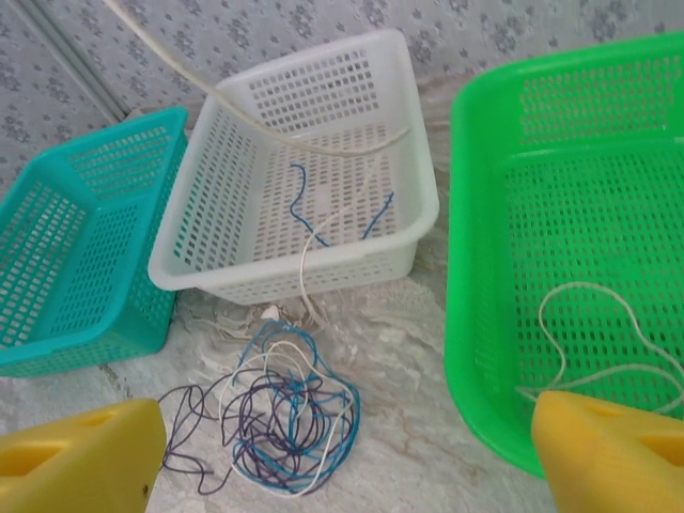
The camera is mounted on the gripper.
[request] To centre the white basket near column 203, row 214 by trimming the frame, which side should I trim, left or right?
[reply] Right.
[request] If I push the green basket near column 481, row 267 from its left side, will it move away from the centre or toward the centre of the photo?
[reply] Away from the centre.
